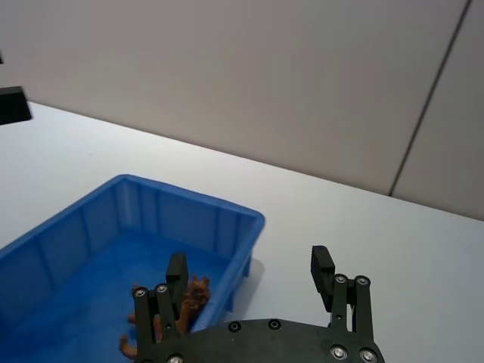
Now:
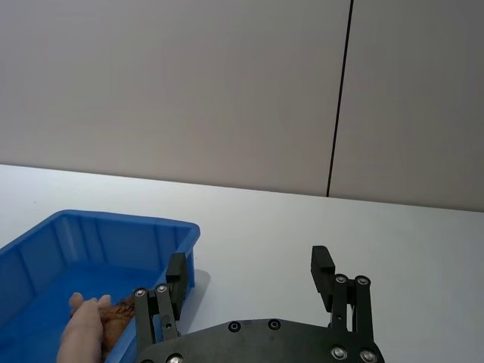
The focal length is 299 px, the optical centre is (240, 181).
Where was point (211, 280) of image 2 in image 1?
[265, 271]
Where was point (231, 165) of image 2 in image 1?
[291, 146]
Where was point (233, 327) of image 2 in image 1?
on the gripper
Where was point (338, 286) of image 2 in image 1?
on the gripper
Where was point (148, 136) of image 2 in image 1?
[208, 101]
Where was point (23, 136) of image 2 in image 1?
[83, 83]
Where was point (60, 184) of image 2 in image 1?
[114, 139]
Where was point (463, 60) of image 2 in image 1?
out of view
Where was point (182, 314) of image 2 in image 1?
[236, 304]
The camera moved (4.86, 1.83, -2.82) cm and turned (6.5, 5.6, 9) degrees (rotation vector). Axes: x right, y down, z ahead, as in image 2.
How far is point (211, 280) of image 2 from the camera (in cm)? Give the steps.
In image 1: (265, 271)
Lens distortion: small
Corrected for the turn = (265, 271) rotated by (-6.5, -5.6, -9) degrees = (253, 306)
Shift in x = 253 - 211 = 42 px
Pixels from centre = 253 - 240 = 13 px
Depth = (focal length * move right - pixels from centre * move ahead) / shift = (299 * 4.86 - 13 * (-2.82)) / 42 = (1453.14 - (-36.66)) / 42 = 1489.8 / 42 = 35.5 cm
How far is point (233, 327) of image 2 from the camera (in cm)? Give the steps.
In image 1: it moves with the camera, so can't triangulate
Depth by eye: about 10.5 cm
